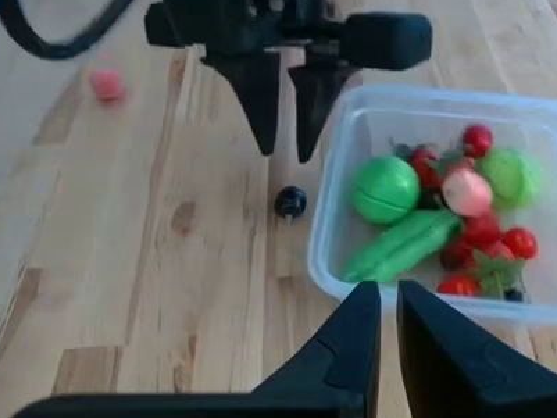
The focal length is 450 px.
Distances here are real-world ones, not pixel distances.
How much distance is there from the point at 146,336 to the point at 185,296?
0.039 metres

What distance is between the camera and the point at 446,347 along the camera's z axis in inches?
2.64

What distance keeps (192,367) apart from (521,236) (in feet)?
0.833

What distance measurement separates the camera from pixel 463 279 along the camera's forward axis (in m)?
0.304

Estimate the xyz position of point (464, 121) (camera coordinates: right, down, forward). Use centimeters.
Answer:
(16.0, -7.6, 37.2)

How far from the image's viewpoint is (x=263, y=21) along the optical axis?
26.3 cm

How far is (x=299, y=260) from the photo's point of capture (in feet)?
1.196

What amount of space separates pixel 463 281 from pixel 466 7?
15.94 inches

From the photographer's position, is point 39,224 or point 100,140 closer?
point 39,224

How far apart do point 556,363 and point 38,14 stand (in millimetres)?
709

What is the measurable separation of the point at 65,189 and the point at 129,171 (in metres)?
0.058

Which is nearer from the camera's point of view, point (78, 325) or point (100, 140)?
point (78, 325)

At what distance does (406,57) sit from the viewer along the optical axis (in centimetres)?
26.8

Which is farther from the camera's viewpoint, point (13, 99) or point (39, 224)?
point (13, 99)

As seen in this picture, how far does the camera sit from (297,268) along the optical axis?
36.0 centimetres

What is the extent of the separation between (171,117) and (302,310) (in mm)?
256

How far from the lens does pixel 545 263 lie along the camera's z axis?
1.067ft

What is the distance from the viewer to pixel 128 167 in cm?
44.9

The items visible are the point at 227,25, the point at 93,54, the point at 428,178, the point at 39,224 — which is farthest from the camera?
the point at 93,54

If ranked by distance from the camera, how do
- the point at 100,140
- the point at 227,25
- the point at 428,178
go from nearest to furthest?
the point at 227,25 < the point at 428,178 < the point at 100,140

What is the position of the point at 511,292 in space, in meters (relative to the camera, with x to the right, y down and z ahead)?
(0.165, 0.059, 0.297)

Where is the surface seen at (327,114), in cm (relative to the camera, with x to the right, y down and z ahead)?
(3.7, -7.0, 33.3)

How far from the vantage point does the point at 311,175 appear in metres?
0.415
